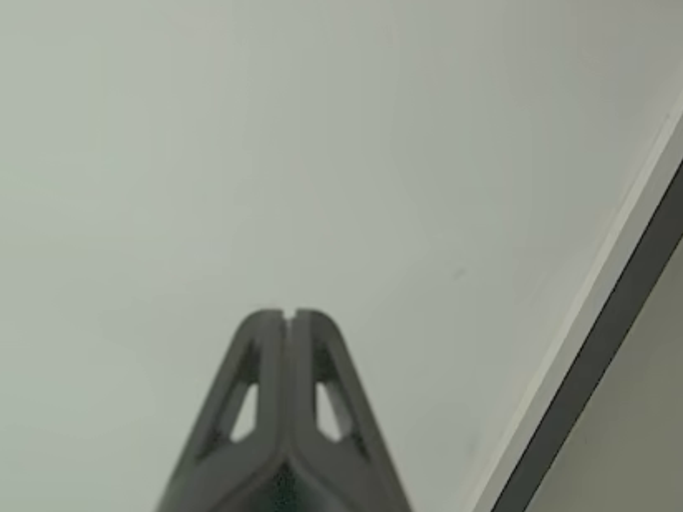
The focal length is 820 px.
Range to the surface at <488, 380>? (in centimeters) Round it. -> approximately 83 centimeters
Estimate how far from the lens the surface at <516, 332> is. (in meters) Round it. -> approximately 0.81 meters
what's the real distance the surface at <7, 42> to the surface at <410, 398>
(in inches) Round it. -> approximately 20 inches
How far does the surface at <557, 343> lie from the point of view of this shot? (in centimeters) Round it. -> approximately 82 centimeters
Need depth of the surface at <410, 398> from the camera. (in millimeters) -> approximately 834 millimeters
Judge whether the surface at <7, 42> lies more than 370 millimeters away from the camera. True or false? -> true
